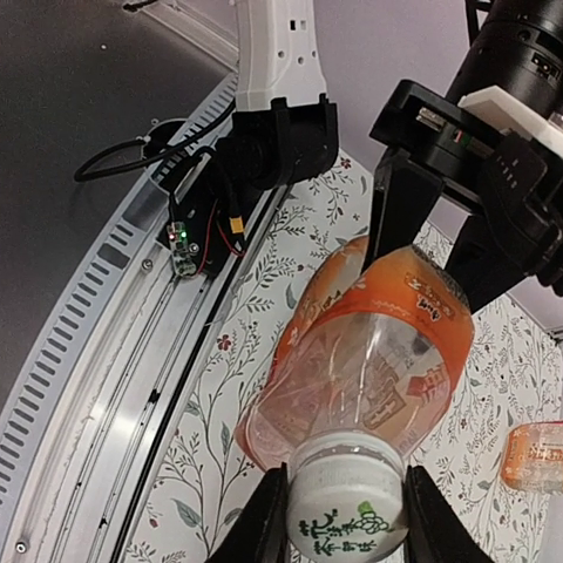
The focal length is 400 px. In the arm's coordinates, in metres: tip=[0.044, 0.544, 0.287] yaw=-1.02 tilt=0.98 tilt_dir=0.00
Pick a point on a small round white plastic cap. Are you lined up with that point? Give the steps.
Small round white plastic cap: pixel (340, 507)
Where the gripper would land, going straight down: (346, 483)
Error right in the picture ≈ -0.012 m
Error up in the picture ≈ -0.003 m
Picture right, in the arm's axes = (cos(yaw), sin(yaw)) = (cos(-1.02), sin(-1.02)) = (0.523, -0.852)
Picture up, in the arm's axes = (-sin(yaw), cos(yaw)) = (0.852, 0.523)
Move = error right * picture right + error up * picture up = -0.012 * (0.523, -0.852) + (-0.003) * (0.852, 0.523) = (-0.009, 0.009) m
Target = tip + move = (0.044, 0.544) + (-0.009, 0.009) = (0.035, 0.553) m
Length of the move = sqrt((-0.009)^2 + 0.009^2) = 0.013 m
Lined up (within 0.02 m)? 0.013 < 0.02, so yes
